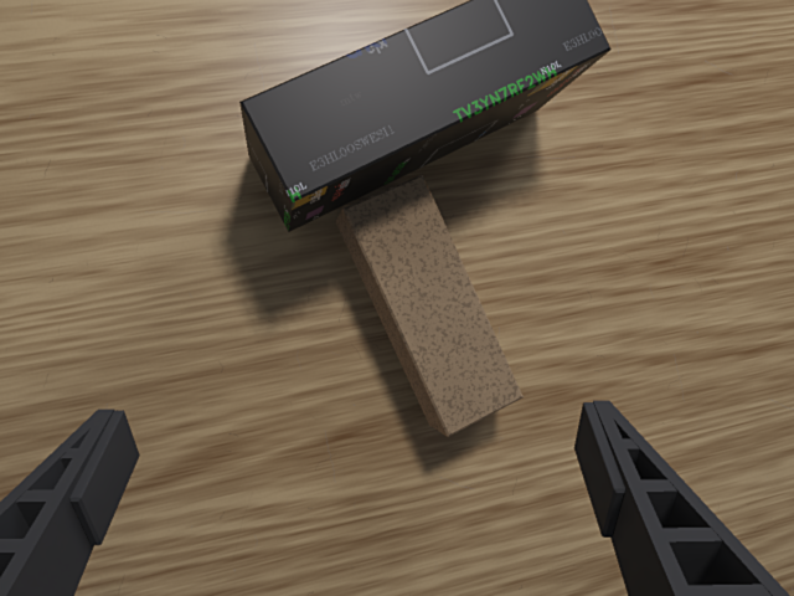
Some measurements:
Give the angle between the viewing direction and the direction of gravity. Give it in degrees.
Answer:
Approx. 11°
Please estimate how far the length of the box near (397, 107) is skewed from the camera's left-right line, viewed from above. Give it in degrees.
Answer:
Approx. 28°
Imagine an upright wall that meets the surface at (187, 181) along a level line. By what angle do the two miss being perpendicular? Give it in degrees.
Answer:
Approx. 0°
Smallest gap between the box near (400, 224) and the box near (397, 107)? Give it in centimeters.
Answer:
Approx. 0.4 cm
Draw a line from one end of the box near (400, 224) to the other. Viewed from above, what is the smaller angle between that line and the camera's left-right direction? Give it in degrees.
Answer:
Approx. 65°
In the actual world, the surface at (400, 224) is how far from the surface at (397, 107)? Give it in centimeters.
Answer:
Approx. 4.4 cm
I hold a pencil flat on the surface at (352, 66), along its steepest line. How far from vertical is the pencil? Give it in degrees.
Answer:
Approx. 90°
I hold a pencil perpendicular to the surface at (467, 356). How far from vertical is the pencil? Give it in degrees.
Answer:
Approx. 0°
